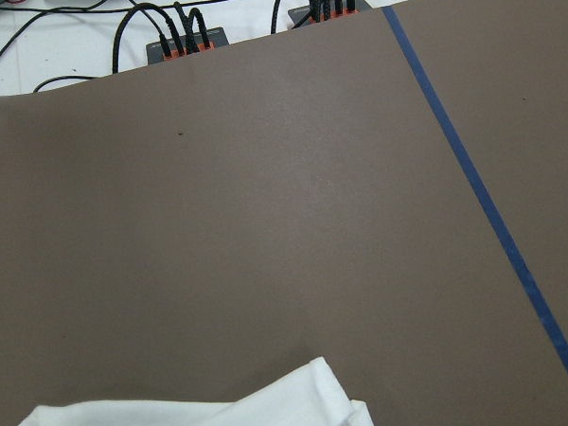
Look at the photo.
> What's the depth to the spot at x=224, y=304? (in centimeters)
I'd say 31.3 cm.
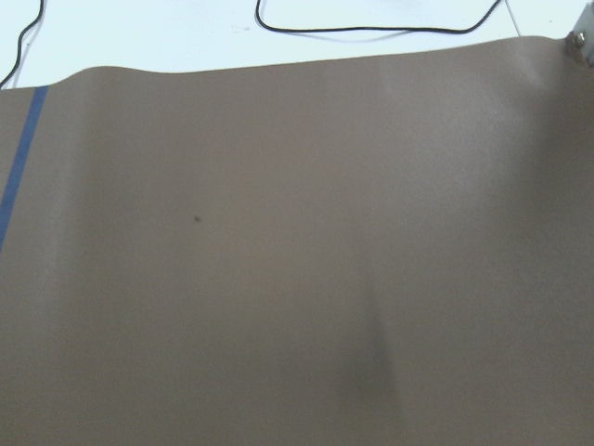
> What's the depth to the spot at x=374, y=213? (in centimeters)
I'd say 26.6 cm.
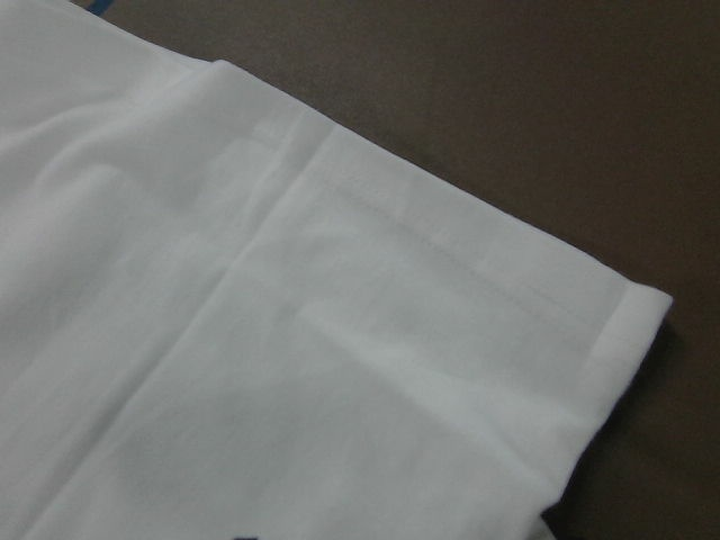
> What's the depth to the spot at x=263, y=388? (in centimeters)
I'd say 17.2 cm.
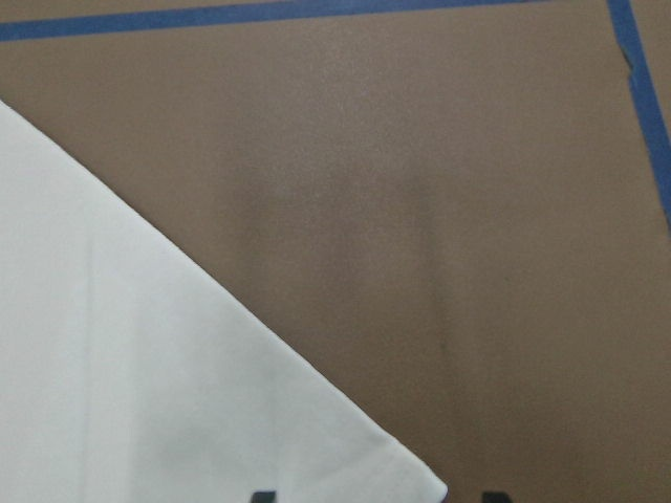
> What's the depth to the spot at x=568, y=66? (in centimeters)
I'd say 20.0 cm.
